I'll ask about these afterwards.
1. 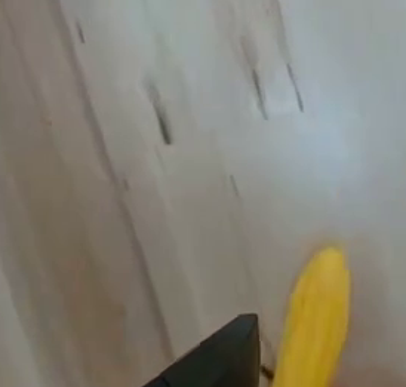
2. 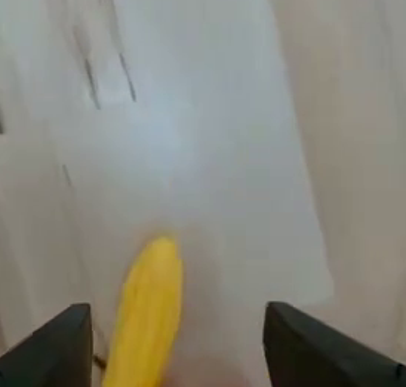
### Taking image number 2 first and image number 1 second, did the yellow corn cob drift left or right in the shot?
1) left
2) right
2) right

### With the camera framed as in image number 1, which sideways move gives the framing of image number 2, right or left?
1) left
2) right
2) right

